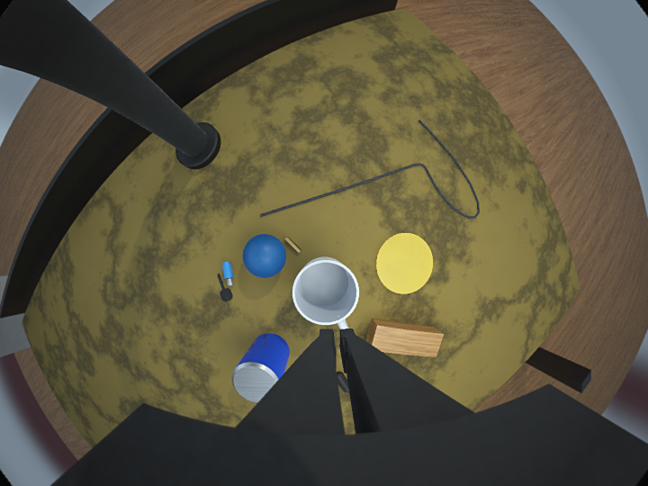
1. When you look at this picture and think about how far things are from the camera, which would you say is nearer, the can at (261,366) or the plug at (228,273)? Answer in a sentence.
Of the can at (261,366) and the plug at (228,273), the shallower in depth is the can.
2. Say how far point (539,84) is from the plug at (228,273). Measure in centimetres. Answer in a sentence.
In the real scene, point (539,84) and the plug at (228,273) are separated by 272.5 cm, point to point.
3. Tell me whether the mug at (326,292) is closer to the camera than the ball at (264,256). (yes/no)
No
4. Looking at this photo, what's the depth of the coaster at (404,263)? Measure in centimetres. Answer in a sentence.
From the lens, the coaster at (404,263) is about 39.7 cm away.
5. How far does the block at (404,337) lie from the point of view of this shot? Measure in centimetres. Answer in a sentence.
Measured from the camera, the block at (404,337) is 35.8 cm away.
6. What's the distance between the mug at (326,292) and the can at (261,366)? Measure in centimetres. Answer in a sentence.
The distance of the mug at (326,292) from the can at (261,366) is about 16.3 cm.
